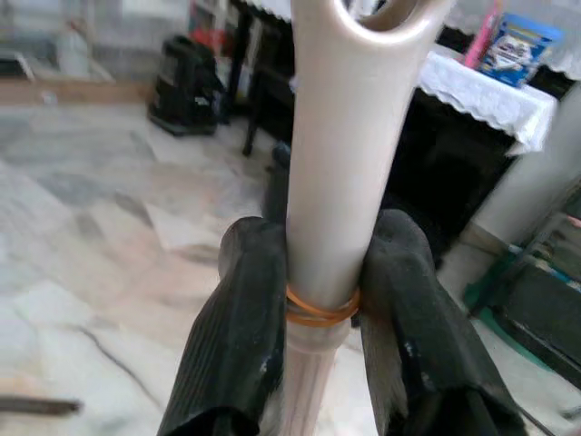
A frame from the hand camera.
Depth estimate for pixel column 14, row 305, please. About 87.7 cm from the camera.
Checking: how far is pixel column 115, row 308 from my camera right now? It's about 93.9 cm away.
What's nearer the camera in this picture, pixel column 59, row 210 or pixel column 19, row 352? Pixel column 19, row 352 is nearer.
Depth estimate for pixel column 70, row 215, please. I'd say 112.6 cm.
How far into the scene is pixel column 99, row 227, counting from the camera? About 112.4 cm from the camera.
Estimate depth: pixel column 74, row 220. Looks like 111.8 cm.
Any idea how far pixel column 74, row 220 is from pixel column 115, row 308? That's roughly 35.5 cm.
